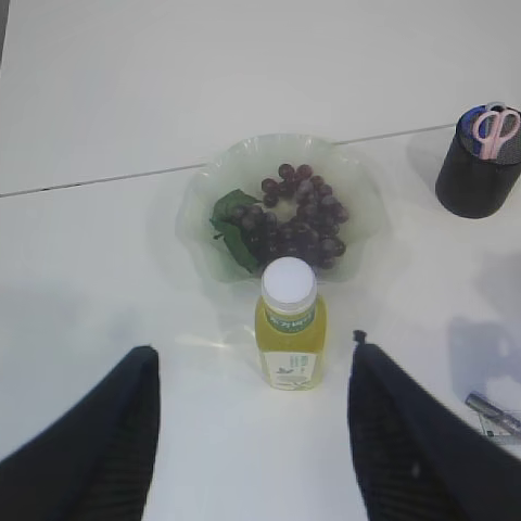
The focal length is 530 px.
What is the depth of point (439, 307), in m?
0.582
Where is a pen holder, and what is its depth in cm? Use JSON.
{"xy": [474, 185], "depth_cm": 58.2}
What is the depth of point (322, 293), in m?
0.603
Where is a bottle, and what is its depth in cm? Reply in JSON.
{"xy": [291, 314], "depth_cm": 39.6}
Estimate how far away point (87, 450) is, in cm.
7.7
